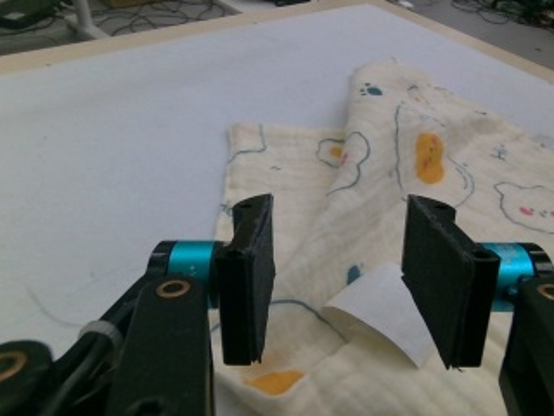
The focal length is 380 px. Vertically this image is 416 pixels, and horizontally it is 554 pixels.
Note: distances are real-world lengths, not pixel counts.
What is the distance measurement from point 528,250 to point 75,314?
16.5cm

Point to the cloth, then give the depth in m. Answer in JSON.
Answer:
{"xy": [456, 182], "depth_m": 0.245}

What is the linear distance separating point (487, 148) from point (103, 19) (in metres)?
2.164

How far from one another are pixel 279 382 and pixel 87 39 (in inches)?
76.91

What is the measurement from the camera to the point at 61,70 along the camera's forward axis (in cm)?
29.9

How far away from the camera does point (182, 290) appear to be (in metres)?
0.069

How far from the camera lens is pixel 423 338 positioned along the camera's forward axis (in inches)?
6.31

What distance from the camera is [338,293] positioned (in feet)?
0.559

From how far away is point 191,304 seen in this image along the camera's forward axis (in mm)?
65

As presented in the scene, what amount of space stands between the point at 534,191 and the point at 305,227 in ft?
0.552

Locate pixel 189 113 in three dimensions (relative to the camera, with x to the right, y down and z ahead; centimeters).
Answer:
(-6.2, -6.7, 27.2)

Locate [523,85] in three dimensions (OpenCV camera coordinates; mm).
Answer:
(254, -126, 368)

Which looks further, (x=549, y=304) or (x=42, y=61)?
(x=42, y=61)

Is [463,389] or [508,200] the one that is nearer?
[463,389]

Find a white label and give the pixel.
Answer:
[378,312]

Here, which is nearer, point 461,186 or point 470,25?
point 461,186

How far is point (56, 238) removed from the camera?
0.187 meters

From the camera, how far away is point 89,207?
7.99 inches

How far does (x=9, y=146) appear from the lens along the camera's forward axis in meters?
0.232
